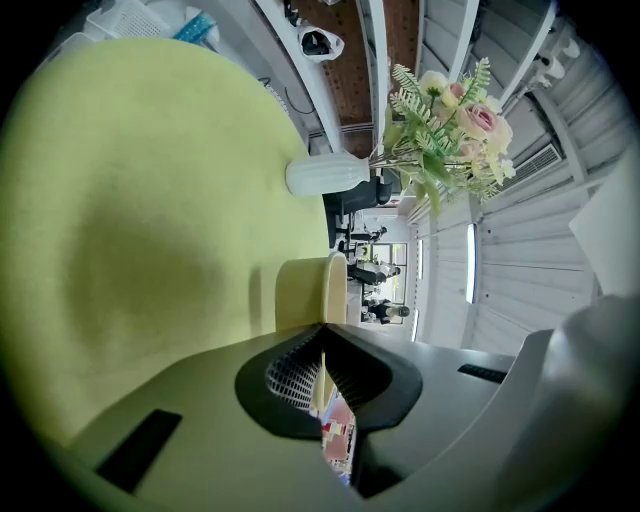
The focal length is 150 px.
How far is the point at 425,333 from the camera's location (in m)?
3.87

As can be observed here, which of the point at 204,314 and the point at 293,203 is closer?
the point at 204,314

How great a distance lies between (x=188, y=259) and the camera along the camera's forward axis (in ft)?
0.33

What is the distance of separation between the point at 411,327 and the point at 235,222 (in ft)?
19.08

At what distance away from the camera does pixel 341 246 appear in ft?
8.54

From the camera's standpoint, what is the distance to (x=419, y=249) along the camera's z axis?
4.48 metres

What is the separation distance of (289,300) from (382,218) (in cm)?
569.1

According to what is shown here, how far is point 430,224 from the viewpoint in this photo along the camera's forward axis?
13.325 ft

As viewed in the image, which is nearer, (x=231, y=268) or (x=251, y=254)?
(x=231, y=268)

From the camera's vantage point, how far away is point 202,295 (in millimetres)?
110

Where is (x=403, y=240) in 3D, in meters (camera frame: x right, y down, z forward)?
(2.852, -0.467, 4.844)

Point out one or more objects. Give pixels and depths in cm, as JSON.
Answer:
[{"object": "vase", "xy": [329, 175], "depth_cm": 21.3}, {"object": "container", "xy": [311, 291], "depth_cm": 12.1}]

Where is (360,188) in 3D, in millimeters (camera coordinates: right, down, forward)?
(423, -701, 1516)

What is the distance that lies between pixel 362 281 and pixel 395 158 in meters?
2.35

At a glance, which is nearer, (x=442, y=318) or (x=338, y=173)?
(x=338, y=173)

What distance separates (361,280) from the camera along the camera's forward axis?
2.39 m

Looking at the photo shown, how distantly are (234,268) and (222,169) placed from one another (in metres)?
0.10

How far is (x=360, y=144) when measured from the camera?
2082 mm
